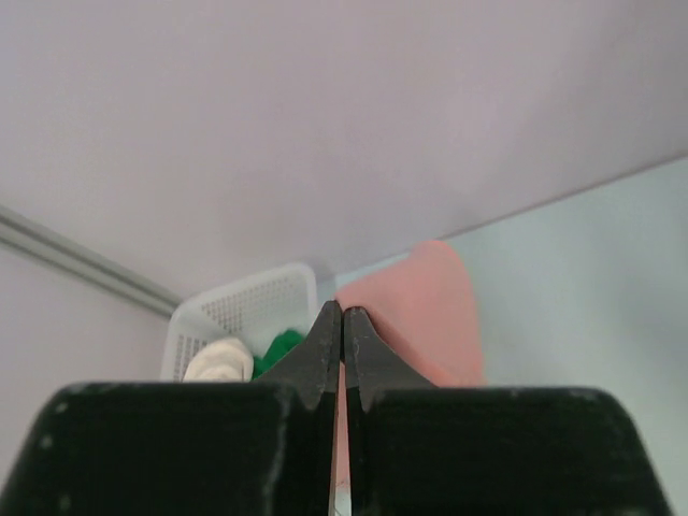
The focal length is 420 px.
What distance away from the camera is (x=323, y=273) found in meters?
0.681

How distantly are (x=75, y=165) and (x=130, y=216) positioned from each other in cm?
9.0

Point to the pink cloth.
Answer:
[425,317]

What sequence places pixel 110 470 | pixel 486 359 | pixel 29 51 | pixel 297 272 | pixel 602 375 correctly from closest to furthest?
pixel 110 470 < pixel 29 51 < pixel 602 375 < pixel 486 359 < pixel 297 272

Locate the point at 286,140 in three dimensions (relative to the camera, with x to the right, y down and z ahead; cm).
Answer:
(-6.5, -12.8, 44.4)

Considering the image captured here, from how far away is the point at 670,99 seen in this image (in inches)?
18.22

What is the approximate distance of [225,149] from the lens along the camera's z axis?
443 mm

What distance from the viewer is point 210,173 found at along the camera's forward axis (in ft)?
1.536

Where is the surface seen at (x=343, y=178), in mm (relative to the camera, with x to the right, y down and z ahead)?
(-5, -99, 504)

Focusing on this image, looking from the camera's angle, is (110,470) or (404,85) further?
(404,85)

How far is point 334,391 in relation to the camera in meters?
0.075

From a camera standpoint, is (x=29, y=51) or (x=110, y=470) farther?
(x=29, y=51)

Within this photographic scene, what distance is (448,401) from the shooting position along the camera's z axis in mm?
34

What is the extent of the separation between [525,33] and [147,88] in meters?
0.343

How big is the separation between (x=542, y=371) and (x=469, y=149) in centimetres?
27.7

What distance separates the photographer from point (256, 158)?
18.05 inches

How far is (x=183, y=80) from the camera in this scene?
0.372 metres

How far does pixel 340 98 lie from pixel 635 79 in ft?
1.017
